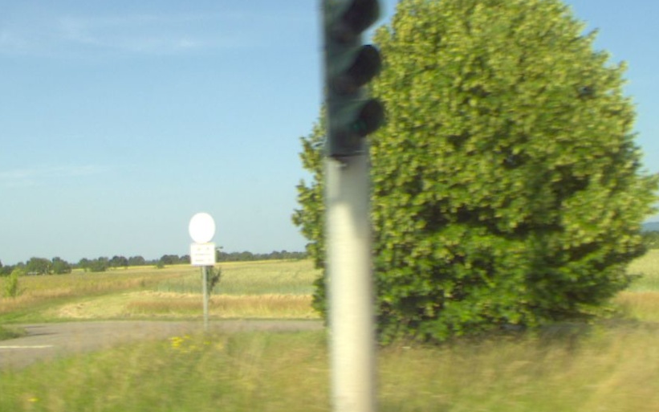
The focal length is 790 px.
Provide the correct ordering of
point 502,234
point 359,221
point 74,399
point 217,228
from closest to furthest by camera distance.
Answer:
1. point 359,221
2. point 74,399
3. point 502,234
4. point 217,228

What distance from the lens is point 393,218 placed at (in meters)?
13.5

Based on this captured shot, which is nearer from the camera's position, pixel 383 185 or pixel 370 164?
pixel 370 164

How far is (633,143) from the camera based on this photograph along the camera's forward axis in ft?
53.1

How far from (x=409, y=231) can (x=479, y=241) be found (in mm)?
1260

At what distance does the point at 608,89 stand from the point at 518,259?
3.58 m

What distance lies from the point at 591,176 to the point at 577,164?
1.79m

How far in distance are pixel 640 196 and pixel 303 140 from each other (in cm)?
583

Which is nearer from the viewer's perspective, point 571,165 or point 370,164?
point 370,164

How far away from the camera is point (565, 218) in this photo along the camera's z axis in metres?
14.0

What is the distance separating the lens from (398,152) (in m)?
13.9

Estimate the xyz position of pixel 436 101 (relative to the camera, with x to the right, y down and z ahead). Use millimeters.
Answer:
(1748, -1679, 14177)

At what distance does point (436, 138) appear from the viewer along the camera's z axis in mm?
14062

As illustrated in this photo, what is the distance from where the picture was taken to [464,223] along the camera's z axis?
48.6 ft

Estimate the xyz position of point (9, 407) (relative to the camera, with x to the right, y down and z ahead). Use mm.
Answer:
(-3435, 2083, 7948)

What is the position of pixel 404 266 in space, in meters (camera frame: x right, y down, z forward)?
(1.28, 1.03, 14.20)

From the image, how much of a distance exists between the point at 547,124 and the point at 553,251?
6.71 feet

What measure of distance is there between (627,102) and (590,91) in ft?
2.44

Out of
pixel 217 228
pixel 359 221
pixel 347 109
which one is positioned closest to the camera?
pixel 347 109

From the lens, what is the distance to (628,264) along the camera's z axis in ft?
52.0

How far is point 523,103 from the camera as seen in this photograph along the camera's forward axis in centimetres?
1402

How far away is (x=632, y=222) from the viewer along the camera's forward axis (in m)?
14.6

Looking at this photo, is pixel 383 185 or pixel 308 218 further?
pixel 308 218
